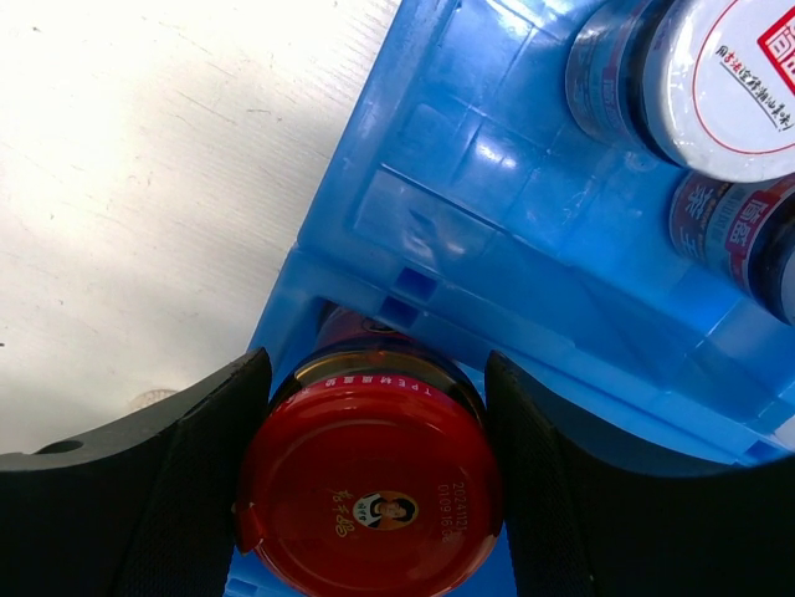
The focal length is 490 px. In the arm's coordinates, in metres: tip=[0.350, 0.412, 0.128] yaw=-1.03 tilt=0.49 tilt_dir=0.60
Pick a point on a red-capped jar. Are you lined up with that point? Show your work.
Red-capped jar: pixel (369, 498)
Spot straight below the gripper: (377, 360)
Gap right in the picture ≈ 0.002 m
Gap up in the picture ≈ -0.007 m
Picture right, in the arm's axes = (cos(yaw), sin(yaw)) = (cos(-1.03), sin(-1.03)) = (0.515, -0.857)
Picture up, in the arm's axes = (-sin(yaw), cos(yaw)) = (0.857, 0.515)
Move = gap right * picture right + gap up * picture up = 0.002 * (0.515, -0.857) + (-0.007) * (0.857, 0.515) = (-0.005, -0.005) m
New position = tip + move = (0.350, 0.412) + (-0.005, -0.005) = (0.345, 0.407) m
Length of the move = sqrt((-0.005)^2 + (-0.005)^2) = 0.007 m
Lined up (within 0.02 m)? 0.007 < 0.02, so yes
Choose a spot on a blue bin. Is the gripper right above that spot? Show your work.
Blue bin: pixel (497, 185)
Spot straight below the gripper: (377, 360)
Gap right in the picture ≈ 0.051 m
Gap up in the picture ≈ 0.036 m
Picture right, in the arm's axes = (cos(yaw), sin(yaw)) = (cos(-1.03), sin(-1.03)) = (0.515, -0.857)
Picture up, in the arm's axes = (-sin(yaw), cos(yaw)) = (0.857, 0.515)
Move = gap right * picture right + gap up * picture up = 0.051 * (0.515, -0.857) + 0.036 * (0.857, 0.515) = (0.057, -0.025) m
New position = tip + move = (0.350, 0.412) + (0.057, -0.025) = (0.407, 0.387) m
Length of the move = sqrt(0.057^2 + (-0.025)^2) = 0.062 m
Lined up (within 0.02 m)? 0.062 >= 0.02, so no
